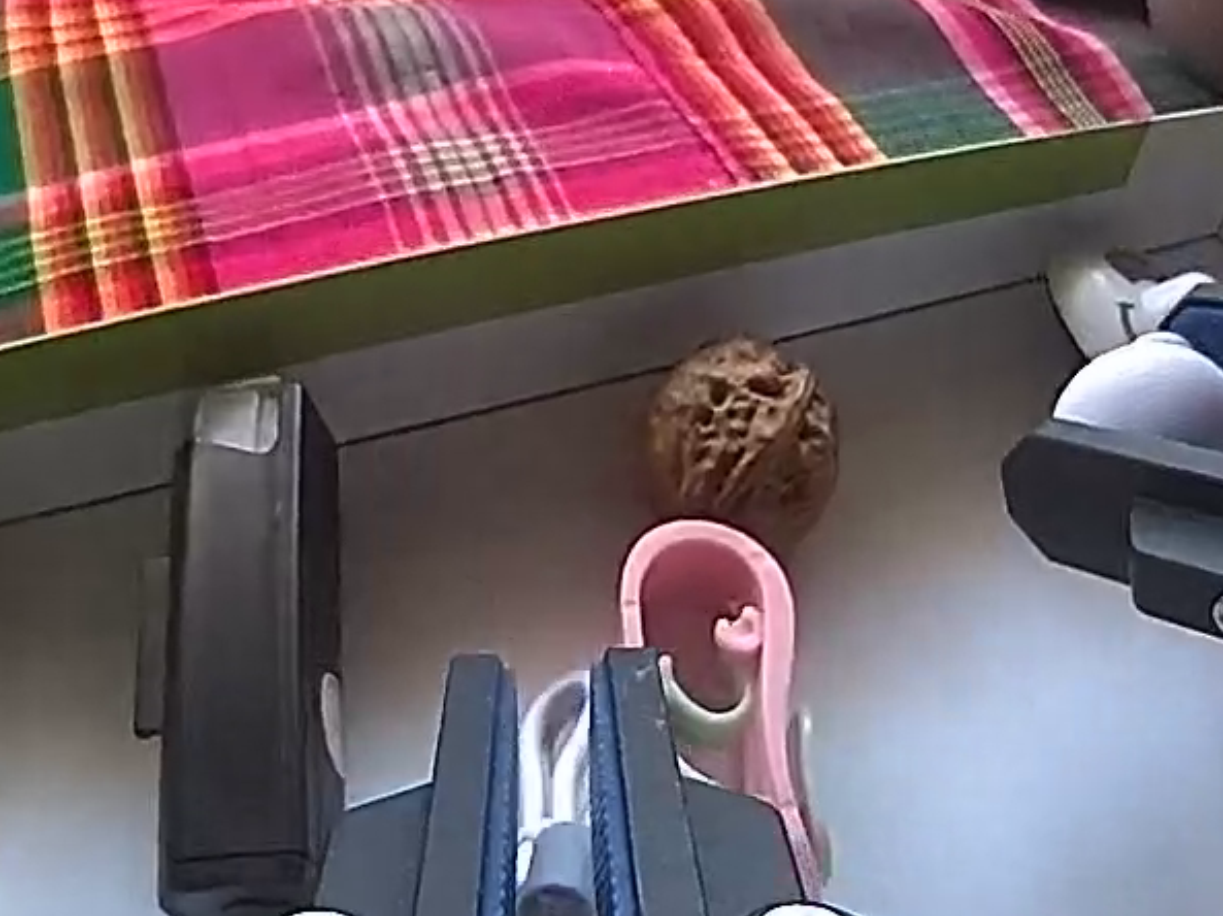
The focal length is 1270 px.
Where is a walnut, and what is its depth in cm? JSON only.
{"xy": [743, 438], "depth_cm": 16.0}
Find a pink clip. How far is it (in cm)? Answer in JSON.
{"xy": [708, 597], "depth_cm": 15.5}
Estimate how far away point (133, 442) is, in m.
0.167
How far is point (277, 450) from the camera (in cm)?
15.0
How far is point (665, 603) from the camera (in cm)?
15.4
